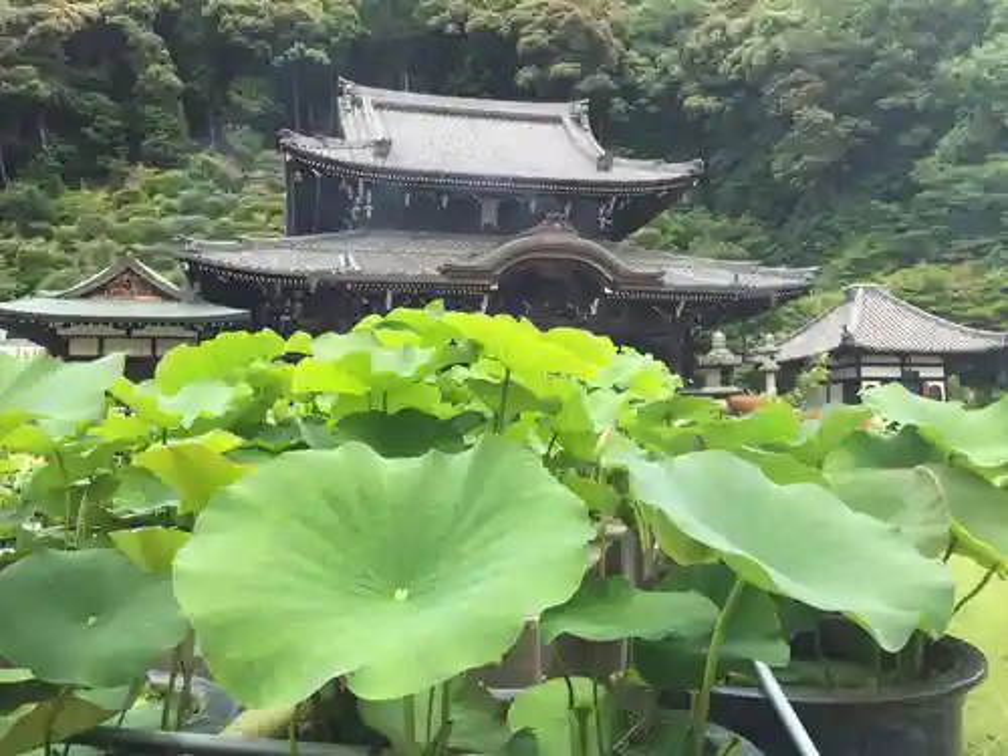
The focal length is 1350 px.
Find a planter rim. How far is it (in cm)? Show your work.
Location: (892, 694)
Opposite edges: (716, 692), (986, 670)
Size in pixels = √((986 - 716)² + (692 - 670)²) = 271 px
True size ≈ 55.0 cm
Distance = focal length × true size / size in pixels = 1350 × 55.0 / 271 = 274.0 cm
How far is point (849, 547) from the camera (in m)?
2.574
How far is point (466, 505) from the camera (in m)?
2.555
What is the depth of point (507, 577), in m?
2.506
